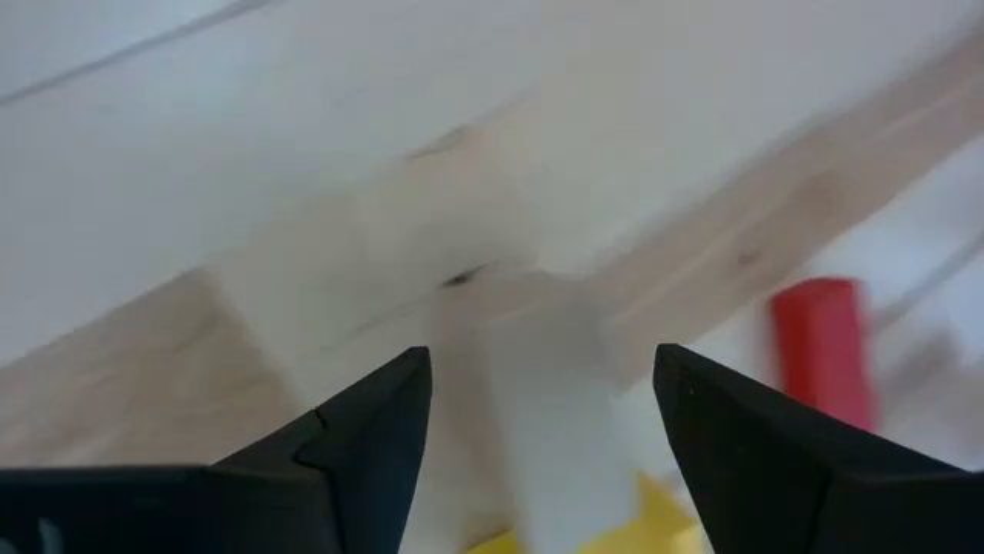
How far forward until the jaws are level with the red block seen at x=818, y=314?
5 centimeters
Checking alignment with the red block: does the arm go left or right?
right
